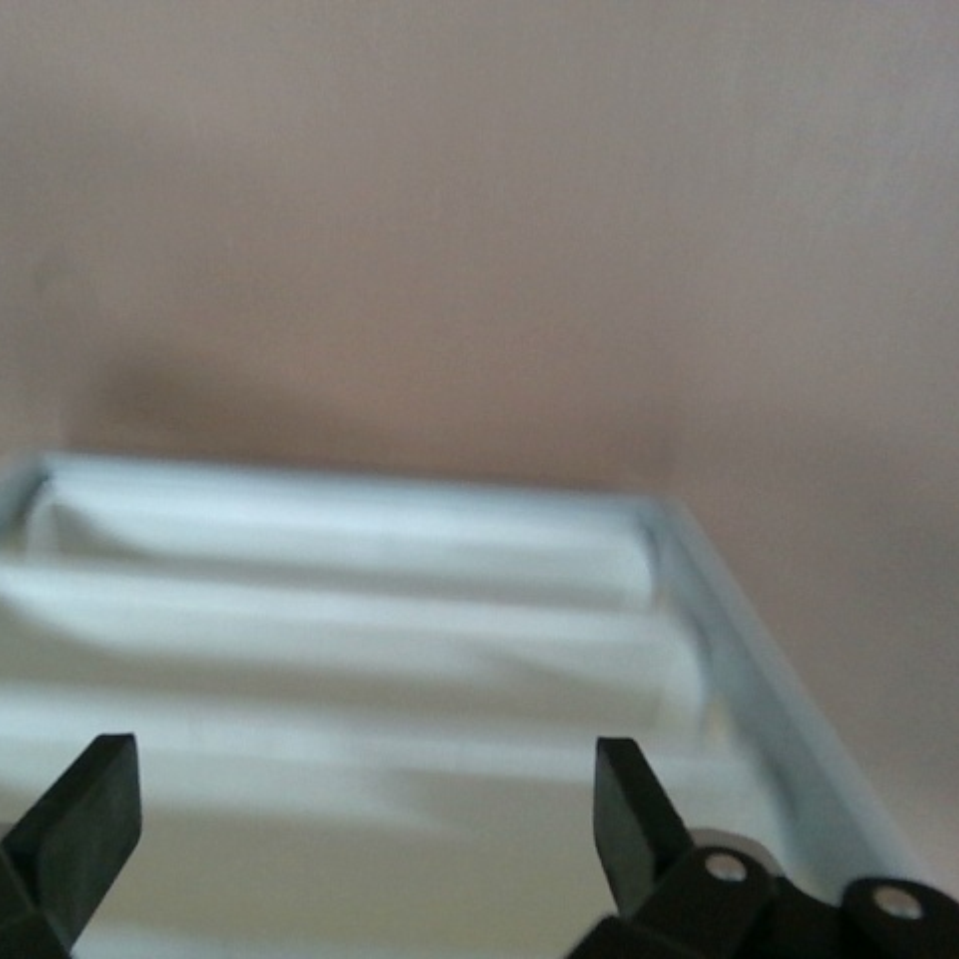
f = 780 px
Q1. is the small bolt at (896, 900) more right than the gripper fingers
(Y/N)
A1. Y

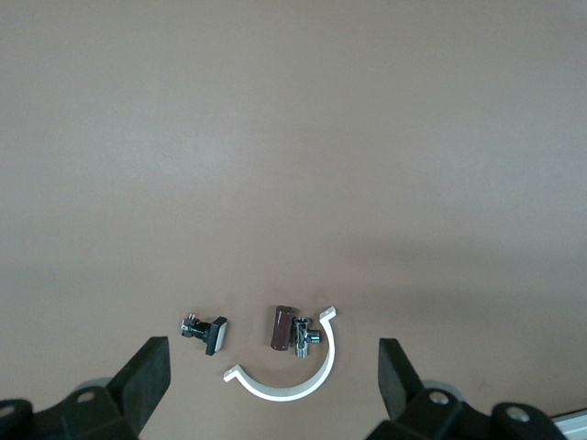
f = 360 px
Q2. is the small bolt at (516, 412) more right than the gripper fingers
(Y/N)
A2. Y

